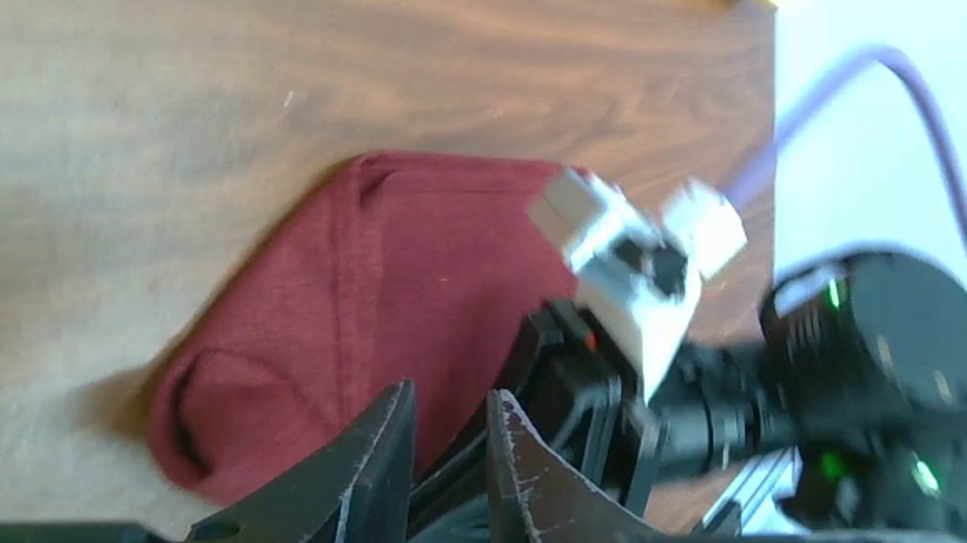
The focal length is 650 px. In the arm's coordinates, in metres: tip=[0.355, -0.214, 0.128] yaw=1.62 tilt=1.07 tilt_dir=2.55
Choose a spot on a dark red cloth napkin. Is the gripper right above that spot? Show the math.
Dark red cloth napkin: at (410, 269)
Spot straight below the gripper: (214, 348)
Error right in the picture ≈ 0.092 m
Error up in the picture ≈ 0.026 m
Picture right, in the arm's axes = (cos(yaw), sin(yaw)) = (cos(1.62), sin(1.62)) = (-0.049, 0.999)
Picture up, in the arm's axes = (-sin(yaw), cos(yaw)) = (-0.999, -0.049)
Move = error right × picture right + error up × picture up = 0.092 × (-0.049, 0.999) + 0.026 × (-0.999, -0.049) = (-0.030, 0.091) m
New position = tip + move = (0.355, -0.214) + (-0.030, 0.091) = (0.325, -0.123) m
Distance to move = √((-0.030)² + 0.091²) = 0.096 m
Lined up (within 0.02 m)? 0.096 ≥ 0.02, so no
